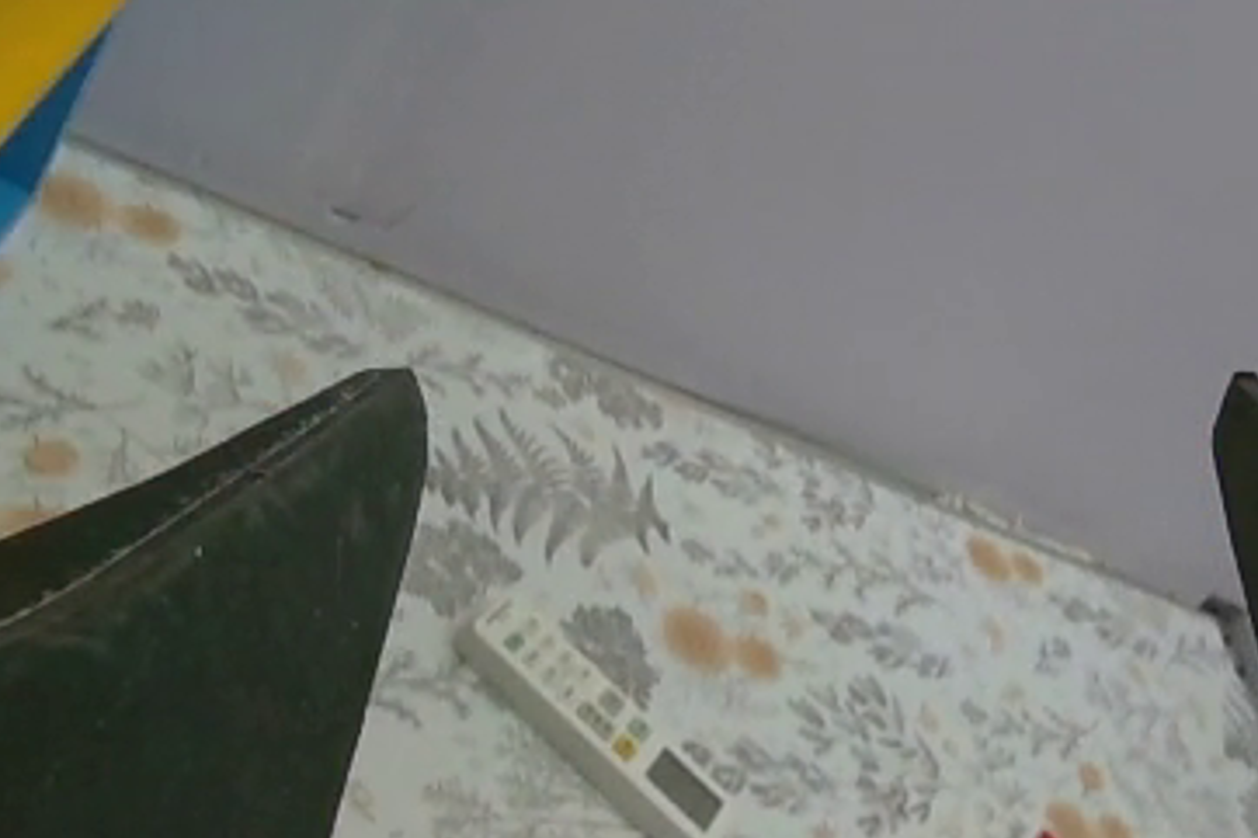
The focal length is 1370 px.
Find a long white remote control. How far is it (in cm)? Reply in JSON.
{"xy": [550, 683], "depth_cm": 61.5}
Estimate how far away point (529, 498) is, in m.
0.718
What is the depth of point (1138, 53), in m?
0.793
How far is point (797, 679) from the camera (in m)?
0.744
